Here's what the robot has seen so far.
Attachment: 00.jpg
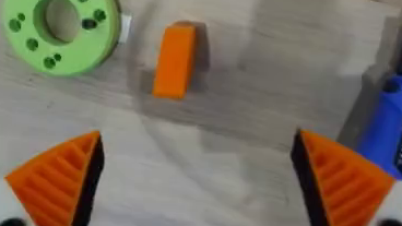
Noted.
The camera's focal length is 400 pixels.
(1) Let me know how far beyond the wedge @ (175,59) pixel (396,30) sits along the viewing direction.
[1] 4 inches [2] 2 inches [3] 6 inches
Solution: 2
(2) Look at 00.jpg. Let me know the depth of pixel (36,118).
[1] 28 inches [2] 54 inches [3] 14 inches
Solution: 3
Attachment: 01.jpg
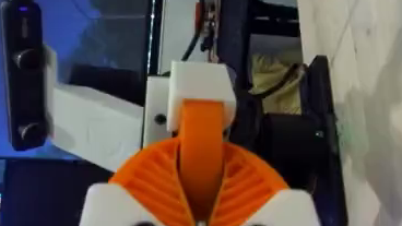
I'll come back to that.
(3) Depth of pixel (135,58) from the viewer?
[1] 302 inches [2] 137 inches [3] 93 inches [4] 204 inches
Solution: 3
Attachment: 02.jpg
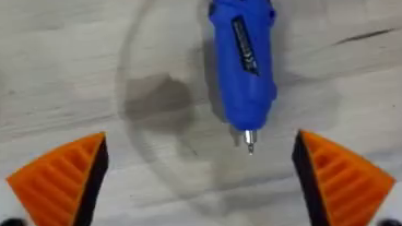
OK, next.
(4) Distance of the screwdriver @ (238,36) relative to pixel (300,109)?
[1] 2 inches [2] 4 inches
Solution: 2
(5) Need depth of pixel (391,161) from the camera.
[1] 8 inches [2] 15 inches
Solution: 2
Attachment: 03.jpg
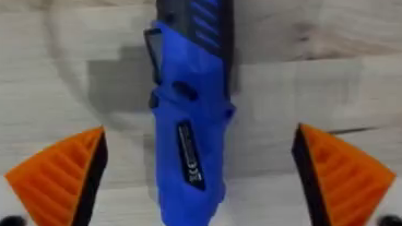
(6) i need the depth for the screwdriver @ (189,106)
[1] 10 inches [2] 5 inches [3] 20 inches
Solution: 1
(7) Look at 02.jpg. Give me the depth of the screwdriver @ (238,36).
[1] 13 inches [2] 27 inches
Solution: 1
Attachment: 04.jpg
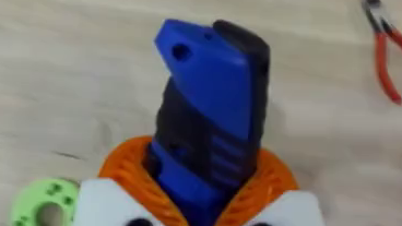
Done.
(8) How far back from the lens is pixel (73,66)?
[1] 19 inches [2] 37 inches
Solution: 1
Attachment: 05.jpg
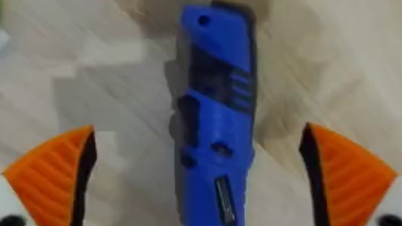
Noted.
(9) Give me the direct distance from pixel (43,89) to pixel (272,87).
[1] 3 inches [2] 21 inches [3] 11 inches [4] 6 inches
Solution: 4
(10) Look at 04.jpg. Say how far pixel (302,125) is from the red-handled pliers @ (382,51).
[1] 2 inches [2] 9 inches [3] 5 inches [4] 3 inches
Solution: 3
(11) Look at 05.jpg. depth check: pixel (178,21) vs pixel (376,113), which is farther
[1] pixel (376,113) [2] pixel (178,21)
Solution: 1
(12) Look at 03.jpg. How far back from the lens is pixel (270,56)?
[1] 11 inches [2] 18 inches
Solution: 1
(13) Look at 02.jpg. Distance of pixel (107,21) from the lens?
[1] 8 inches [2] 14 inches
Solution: 2
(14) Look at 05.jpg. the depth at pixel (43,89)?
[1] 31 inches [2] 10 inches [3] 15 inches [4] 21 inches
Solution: 2
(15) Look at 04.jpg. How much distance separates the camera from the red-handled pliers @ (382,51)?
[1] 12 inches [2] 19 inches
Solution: 2
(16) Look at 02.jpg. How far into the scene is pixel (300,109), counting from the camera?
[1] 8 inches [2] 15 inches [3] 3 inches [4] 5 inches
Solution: 2
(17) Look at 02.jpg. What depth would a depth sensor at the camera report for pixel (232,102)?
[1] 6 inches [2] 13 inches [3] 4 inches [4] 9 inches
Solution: 2
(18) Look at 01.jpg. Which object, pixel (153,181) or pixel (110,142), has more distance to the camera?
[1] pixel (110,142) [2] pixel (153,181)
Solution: 1
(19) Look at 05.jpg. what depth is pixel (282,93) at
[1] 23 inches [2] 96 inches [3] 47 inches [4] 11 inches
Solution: 4
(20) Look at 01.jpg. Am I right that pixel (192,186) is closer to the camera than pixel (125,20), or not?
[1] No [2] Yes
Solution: 2
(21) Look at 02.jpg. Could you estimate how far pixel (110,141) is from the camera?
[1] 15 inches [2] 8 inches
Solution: 1
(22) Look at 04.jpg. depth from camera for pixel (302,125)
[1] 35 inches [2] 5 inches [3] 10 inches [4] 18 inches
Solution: 4
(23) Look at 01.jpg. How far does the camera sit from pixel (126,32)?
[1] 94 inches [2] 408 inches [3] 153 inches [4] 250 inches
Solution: 1
